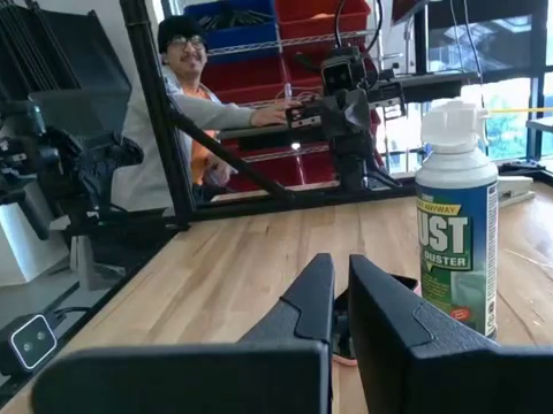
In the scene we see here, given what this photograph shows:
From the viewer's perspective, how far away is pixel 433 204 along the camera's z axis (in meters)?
0.291

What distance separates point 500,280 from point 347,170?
1.305ft

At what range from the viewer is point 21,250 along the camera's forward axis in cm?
288.2

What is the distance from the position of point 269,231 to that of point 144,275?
0.714ft

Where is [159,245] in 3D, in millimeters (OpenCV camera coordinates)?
(-216, 72, 718)

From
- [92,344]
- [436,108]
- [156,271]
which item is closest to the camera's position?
[436,108]

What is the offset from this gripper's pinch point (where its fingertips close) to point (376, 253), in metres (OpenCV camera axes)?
(0.123, 0.048, 0.418)

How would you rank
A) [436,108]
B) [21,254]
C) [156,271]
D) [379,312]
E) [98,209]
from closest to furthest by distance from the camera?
[379,312] → [436,108] → [156,271] → [98,209] → [21,254]

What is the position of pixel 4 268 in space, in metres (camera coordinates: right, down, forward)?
(-1.964, 0.448, 2.878)

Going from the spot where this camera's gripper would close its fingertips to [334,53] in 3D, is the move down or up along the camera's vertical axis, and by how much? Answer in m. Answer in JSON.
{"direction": "up", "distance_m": 0.278}

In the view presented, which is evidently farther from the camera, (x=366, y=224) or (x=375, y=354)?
(x=366, y=224)

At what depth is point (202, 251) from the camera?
0.651 metres

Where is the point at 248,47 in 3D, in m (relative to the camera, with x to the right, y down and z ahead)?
(-0.172, -1.005, 2.367)

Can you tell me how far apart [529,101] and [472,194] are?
390.2cm

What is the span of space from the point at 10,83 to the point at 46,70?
24.9 cm

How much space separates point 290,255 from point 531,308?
323mm

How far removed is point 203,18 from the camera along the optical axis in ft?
7.910

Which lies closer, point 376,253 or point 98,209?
point 376,253

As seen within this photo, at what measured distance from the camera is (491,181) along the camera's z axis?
0.905 ft

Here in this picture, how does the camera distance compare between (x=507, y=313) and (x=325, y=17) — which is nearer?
(x=507, y=313)

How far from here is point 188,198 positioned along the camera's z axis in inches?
31.15

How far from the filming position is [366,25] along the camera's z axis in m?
2.252

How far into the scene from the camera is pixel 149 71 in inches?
28.14

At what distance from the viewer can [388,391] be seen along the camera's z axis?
0.207 feet

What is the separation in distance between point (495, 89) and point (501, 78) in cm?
12.4

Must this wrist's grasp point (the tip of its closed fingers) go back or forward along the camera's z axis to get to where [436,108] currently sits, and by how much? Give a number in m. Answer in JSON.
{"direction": "forward", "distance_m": 0.180}

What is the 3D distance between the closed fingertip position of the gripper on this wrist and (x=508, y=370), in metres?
0.074
